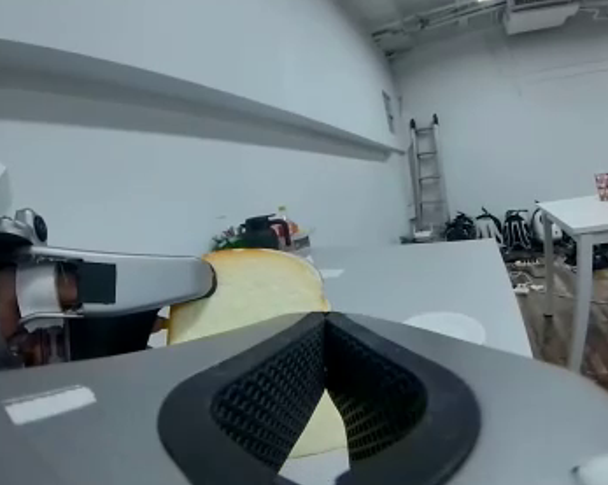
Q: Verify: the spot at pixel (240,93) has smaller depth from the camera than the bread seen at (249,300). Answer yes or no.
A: no
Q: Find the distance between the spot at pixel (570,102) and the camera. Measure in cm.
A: ~204.3 cm
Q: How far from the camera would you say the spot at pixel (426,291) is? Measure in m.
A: ~0.617 m
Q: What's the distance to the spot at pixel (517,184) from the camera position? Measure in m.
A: ~2.693 m
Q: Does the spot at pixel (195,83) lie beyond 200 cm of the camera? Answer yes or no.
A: no
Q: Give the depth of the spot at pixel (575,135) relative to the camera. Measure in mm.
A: ~2123 mm
